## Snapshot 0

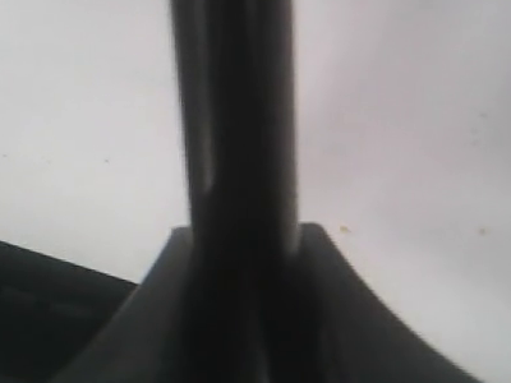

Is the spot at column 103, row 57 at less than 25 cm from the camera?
yep

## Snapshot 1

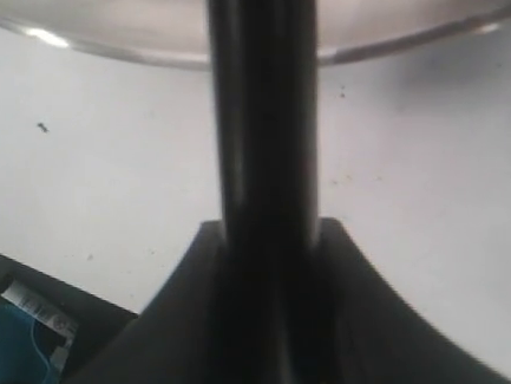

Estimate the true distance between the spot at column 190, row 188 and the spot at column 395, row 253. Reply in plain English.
Close to 5.9 cm.

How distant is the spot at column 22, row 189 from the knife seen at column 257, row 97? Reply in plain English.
It's about 12.5 cm.

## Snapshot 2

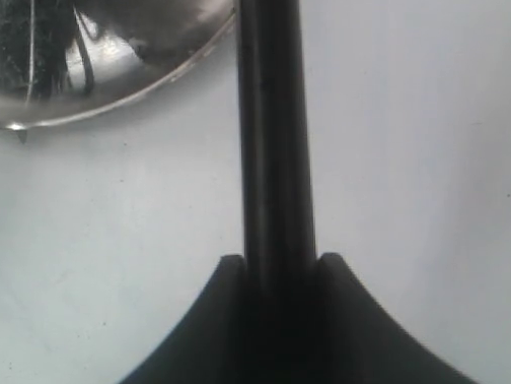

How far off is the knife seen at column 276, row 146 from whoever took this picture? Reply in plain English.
It's roughly 11.1 cm from the lens.

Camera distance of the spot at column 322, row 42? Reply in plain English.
The depth is 23.1 cm.

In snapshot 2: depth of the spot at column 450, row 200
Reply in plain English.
Maybe 21.5 cm.

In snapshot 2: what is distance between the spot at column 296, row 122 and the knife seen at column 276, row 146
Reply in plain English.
0.8 cm or so.

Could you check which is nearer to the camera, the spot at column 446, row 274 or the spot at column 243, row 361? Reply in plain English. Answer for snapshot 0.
The spot at column 243, row 361 sits closer.

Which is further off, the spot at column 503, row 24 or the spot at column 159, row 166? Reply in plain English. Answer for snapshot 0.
Farther: the spot at column 159, row 166

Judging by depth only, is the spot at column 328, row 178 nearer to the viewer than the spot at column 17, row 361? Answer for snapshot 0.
yep

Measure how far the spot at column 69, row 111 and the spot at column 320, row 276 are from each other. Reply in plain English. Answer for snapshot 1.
Looks like 9.2 cm.

